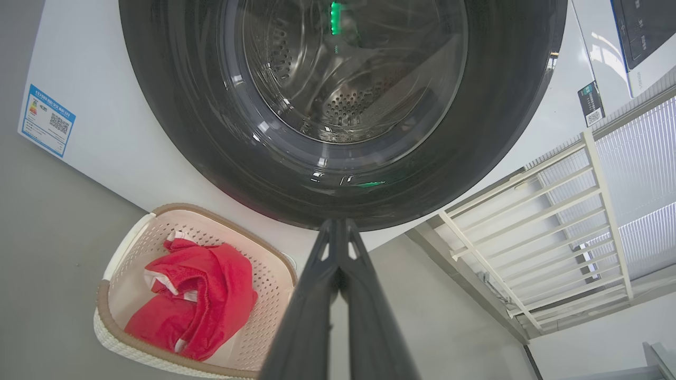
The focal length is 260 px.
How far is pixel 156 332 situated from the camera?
0.357m

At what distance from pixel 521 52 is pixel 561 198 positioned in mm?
1509

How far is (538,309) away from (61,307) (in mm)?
2496

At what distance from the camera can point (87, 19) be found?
0.938 ft

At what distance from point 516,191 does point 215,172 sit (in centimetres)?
155.8

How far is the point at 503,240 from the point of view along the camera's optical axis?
1582 millimetres

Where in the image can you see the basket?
(132, 337)

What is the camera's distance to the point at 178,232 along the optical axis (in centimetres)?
44.1

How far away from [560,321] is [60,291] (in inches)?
107.18

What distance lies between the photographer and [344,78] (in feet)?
1.215

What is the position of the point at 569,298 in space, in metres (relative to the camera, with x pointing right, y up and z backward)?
(1.644, -0.686, -1.770)

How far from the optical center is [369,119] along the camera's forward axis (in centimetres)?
39.7

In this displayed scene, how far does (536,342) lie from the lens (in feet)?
6.403

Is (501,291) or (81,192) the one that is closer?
(81,192)

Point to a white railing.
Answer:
(554,222)

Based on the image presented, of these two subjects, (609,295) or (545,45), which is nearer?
(545,45)

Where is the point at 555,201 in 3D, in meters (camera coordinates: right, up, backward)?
(1.206, 0.003, -1.395)

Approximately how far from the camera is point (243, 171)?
0.403 meters
